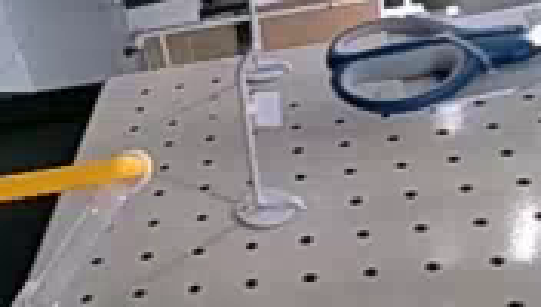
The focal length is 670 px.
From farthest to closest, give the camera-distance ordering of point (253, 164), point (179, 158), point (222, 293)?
point (179, 158) > point (253, 164) > point (222, 293)

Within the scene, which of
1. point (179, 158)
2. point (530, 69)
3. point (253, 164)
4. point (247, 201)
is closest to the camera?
point (530, 69)

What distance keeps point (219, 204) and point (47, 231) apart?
107 millimetres

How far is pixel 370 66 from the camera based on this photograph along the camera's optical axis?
0.317 m

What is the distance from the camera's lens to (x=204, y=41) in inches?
204.78

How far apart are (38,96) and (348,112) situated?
0.909 feet

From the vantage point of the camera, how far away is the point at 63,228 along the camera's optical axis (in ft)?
1.284

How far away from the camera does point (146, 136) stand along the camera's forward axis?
18.53 inches

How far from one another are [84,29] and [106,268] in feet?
13.759

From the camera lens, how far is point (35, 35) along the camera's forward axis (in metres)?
3.484

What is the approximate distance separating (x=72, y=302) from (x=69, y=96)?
0.276 m

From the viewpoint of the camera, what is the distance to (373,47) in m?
0.325

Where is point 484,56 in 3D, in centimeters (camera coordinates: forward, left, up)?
(30.9, -9.1, 4.2)

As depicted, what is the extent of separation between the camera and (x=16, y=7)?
128.86 inches

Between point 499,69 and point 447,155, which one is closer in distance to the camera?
point 499,69

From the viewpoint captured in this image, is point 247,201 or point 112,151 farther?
point 112,151

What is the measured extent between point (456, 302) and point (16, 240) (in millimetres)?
271

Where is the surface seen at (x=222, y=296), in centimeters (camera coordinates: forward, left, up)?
(32.5, 2.4, -7.1)

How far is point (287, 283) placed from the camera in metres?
0.328

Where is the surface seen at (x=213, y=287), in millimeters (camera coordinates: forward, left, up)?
(332, 29, -68)

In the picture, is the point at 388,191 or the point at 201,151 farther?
the point at 201,151

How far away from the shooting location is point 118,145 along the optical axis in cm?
46.5

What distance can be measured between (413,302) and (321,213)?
3.14 inches
